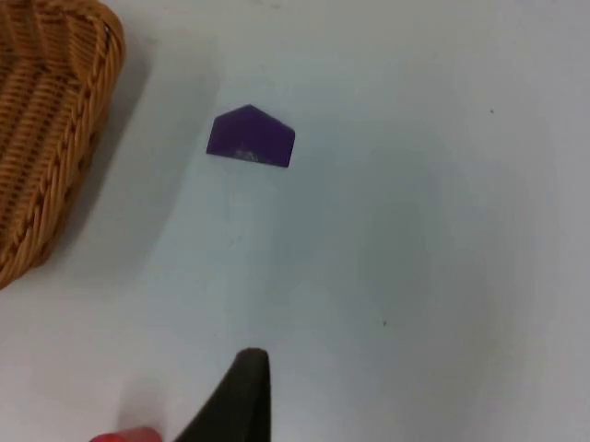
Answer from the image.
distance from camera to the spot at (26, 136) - 389 mm
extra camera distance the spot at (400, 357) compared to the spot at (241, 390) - 252 mm
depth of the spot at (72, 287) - 366 mm
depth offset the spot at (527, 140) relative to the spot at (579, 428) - 57 mm
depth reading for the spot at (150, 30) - 425 mm
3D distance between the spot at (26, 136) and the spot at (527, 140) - 344 mm
